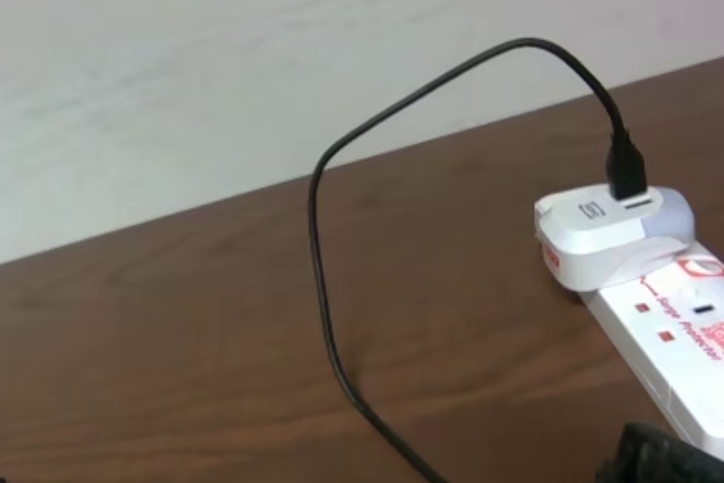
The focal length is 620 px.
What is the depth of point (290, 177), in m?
0.603
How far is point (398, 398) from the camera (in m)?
0.328
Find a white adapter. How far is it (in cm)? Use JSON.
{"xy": [609, 239], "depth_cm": 30.1}
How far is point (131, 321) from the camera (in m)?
0.485
